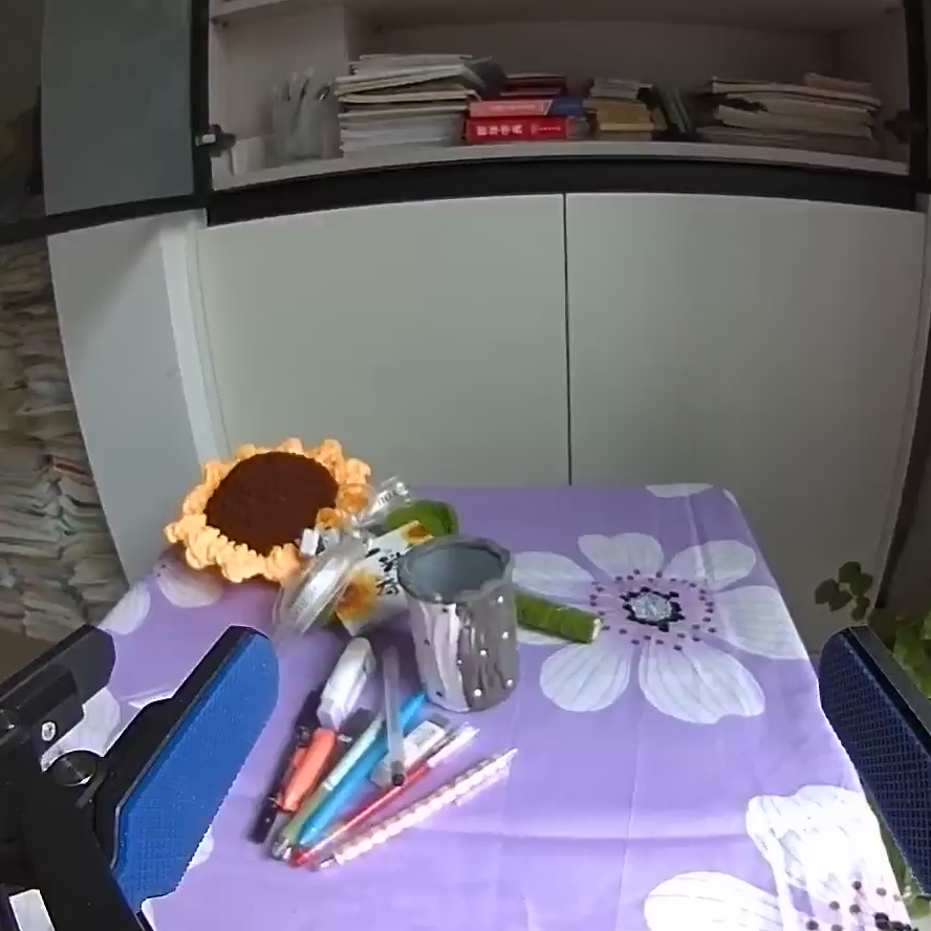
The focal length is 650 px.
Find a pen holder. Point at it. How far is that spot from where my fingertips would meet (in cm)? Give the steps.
Where the fingertips would meet: pixel (555, 619), depth ~ 12.9 cm
Pen holder: pixel (453, 650), depth ~ 37.7 cm
Ahead = object depth - fingertip depth = 37.7 - 12.9 = 24.8 cm
Right of the fingertips ~ -6.0 cm
Down from the fingertips ~ 9.1 cm
Straight-line distance = sqrt(ahead**2 + right**2 + down**2) = sqrt(24.8**2 + (-6.0)**2 + 9.1**2) = 27.1 cm
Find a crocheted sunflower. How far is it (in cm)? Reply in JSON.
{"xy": [243, 522], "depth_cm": 52.3}
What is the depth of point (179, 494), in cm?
86.9
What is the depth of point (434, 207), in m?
0.78
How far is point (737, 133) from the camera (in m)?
0.85
